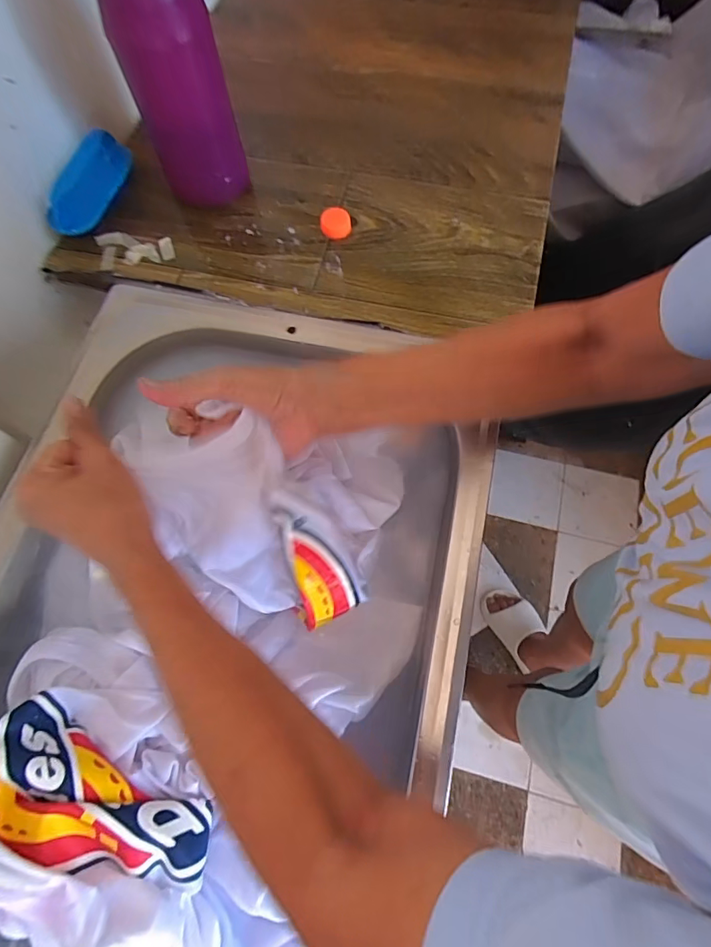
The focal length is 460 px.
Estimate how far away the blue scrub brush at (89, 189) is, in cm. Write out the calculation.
Opposite edges: (117, 141), (56, 234)
Actual size parallel to the image plane ≈ 11.9 cm
Size in pixels = √((117 − 56)² + (234 − 141)²) = 111 px
Depth = focal length × actual size / size in pixels = 460 × 11.9 / 111 = 49.3 cm
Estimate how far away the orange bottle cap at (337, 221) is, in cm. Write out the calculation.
Opposite edges: (335, 206), (335, 240)
Actual size parallel to the image plane ≈ 3.7 cm
Size in pixels = 240 − 206 = 34 px
Depth = focal length × actual size / size in pixels = 460 × 3.7 / 34 = 50.1 cm
